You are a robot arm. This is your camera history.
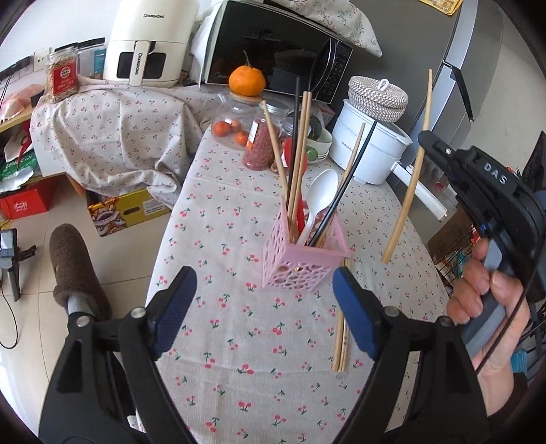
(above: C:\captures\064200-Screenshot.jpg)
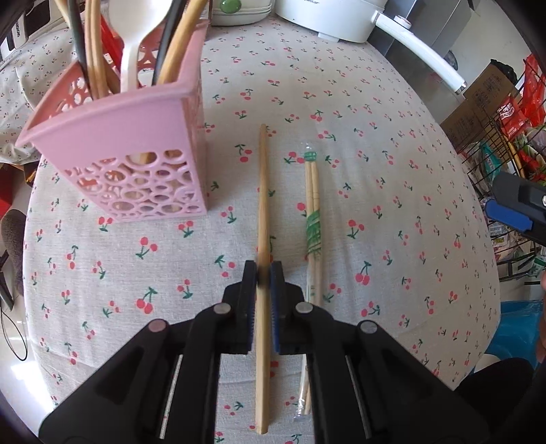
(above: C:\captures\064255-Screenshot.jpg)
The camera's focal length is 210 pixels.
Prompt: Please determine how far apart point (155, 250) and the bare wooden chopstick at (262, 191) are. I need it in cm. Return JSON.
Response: {"value_cm": 8.4}

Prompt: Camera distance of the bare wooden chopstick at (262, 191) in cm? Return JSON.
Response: {"value_cm": 14.7}

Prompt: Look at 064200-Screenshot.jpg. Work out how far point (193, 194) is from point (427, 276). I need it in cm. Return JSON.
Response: {"value_cm": 52.6}

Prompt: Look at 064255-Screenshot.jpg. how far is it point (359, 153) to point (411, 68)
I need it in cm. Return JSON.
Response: {"value_cm": 82.0}

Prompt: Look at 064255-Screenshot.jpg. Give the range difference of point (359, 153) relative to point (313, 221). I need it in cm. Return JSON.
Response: {"value_cm": 3.8}

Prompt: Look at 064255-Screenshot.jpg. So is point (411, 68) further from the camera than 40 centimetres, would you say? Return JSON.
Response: {"value": true}

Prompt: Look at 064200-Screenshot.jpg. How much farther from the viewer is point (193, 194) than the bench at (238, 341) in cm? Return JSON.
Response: {"value_cm": 13.6}

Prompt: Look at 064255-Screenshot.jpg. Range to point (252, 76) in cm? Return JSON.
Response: {"value_cm": 19.9}

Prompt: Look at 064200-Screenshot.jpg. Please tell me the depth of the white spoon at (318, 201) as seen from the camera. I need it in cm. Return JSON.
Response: {"value_cm": 24.4}

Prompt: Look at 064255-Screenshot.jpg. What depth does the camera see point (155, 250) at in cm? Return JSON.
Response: {"value_cm": 12.3}

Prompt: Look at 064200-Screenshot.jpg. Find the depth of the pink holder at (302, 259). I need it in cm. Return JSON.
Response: {"value_cm": 21.4}

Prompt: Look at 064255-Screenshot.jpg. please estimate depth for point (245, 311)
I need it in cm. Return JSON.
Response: {"value_cm": 7.3}

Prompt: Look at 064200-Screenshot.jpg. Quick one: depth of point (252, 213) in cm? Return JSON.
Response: {"value_cm": 35.2}

